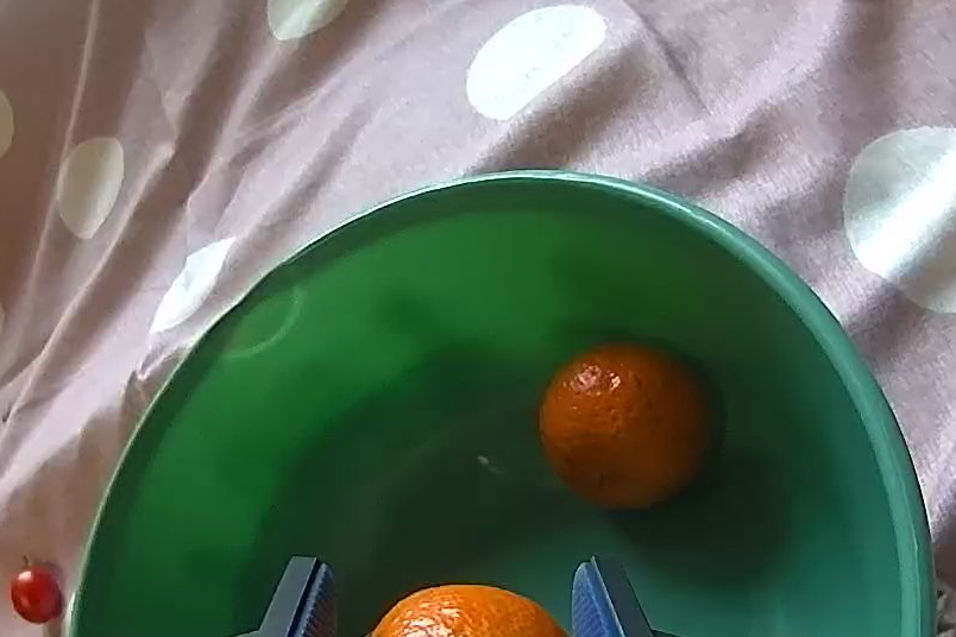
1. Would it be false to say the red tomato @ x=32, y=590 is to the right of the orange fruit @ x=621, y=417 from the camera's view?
yes
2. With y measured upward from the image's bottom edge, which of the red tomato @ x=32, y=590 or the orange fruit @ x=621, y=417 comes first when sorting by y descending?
the orange fruit
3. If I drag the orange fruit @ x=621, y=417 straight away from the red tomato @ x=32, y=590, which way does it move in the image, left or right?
right
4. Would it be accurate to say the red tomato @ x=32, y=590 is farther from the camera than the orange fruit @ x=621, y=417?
yes
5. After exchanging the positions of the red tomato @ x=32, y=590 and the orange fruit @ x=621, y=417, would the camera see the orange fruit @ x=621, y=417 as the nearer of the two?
no
